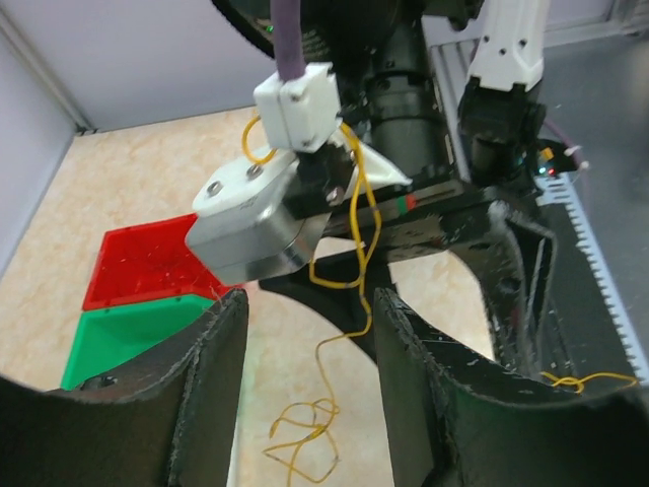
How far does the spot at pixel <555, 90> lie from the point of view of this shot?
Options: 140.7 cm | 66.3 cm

66.3 cm

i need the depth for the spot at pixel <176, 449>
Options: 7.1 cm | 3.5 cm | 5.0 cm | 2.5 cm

7.1 cm

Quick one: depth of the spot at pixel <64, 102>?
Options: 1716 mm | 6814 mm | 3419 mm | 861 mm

861 mm

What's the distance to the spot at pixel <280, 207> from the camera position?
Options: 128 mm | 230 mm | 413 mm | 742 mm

128 mm

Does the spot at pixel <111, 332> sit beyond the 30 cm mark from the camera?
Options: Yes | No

Yes

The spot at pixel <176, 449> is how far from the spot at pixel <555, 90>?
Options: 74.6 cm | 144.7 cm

74.6 cm

